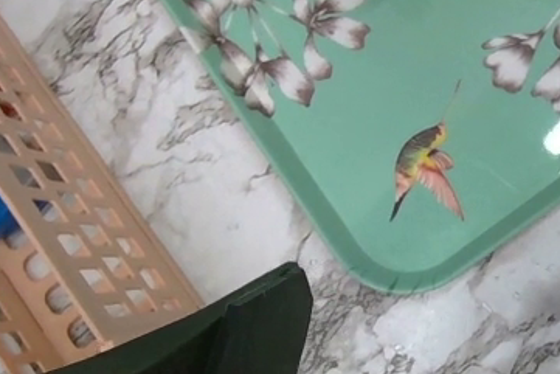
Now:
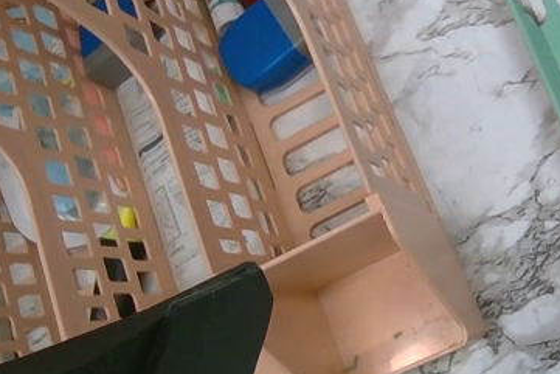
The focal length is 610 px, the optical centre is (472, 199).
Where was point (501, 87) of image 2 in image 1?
[249, 182]
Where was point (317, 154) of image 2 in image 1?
hidden
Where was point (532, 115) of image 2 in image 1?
[283, 203]
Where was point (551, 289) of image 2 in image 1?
[334, 363]
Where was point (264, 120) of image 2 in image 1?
[16, 264]
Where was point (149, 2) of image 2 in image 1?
out of view
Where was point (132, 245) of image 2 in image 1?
out of view
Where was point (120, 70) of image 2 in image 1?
out of view
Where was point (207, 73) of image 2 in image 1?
out of view
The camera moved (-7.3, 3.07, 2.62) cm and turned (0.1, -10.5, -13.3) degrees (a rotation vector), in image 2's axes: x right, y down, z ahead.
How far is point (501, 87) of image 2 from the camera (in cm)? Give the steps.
In image 1: (249, 182)
Lens distortion: small
Without the rotation = (249, 182) rotated by (-0.1, 10.5, 13.3) degrees = (377, 148)
Shift in x = 377 - 501 = -124 px
Pixels from centre = 377 - 472 = -95 px
Depth = (focal length * move right - pixels from centre * move ahead) / shift = (610 * (-7.3) - (-95) * 2.62) / (-124) = (-4453 - (-248.9)) / (-124) = -4204.1 / (-124) = 33.9 cm
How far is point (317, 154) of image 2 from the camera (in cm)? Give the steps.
In image 1: hidden, so can't triangulate
Depth: about 35.4 cm
